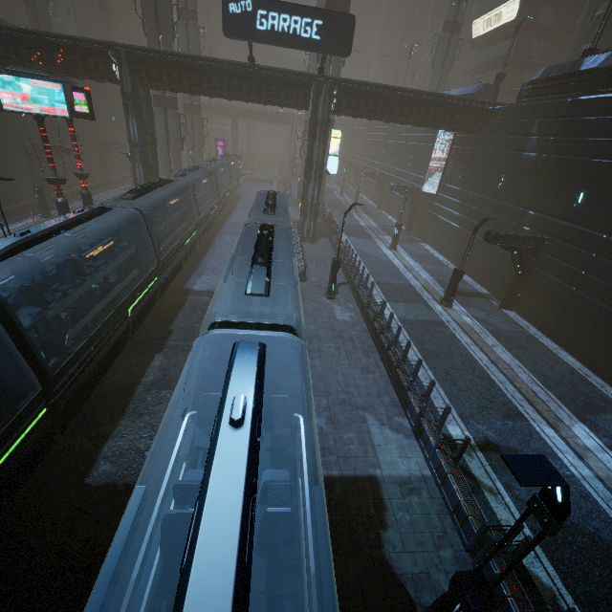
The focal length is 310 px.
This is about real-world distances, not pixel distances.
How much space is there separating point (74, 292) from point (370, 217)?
3639cm

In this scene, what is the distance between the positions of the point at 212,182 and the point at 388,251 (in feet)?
57.6

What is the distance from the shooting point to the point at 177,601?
242 centimetres

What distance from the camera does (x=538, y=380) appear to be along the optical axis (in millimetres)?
13977

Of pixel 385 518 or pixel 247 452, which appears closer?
pixel 247 452

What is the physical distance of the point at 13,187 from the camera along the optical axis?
27.7m

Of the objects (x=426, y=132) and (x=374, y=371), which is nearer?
(x=374, y=371)

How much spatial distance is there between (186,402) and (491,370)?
13.4 m

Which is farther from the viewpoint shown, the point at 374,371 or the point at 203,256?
the point at 203,256

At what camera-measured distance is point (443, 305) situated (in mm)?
19516

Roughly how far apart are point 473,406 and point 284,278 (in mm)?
8916

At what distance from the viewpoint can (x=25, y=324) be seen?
819 cm

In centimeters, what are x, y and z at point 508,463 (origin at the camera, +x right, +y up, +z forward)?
(220, -171, 333)

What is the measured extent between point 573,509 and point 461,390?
15.5 feet

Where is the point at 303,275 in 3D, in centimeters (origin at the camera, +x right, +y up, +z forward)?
(-16, 198, 2009)

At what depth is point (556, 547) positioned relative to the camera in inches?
311

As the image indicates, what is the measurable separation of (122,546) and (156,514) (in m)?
1.16

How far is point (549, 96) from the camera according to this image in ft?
62.0

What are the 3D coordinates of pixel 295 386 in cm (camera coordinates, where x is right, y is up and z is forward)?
(-26, -187, 710)

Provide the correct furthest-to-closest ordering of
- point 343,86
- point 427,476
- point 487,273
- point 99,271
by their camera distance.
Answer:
point 487,273, point 343,86, point 99,271, point 427,476

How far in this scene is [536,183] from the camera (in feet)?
62.6

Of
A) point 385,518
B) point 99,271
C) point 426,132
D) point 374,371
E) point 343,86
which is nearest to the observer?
point 385,518

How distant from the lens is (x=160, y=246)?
57.9 ft
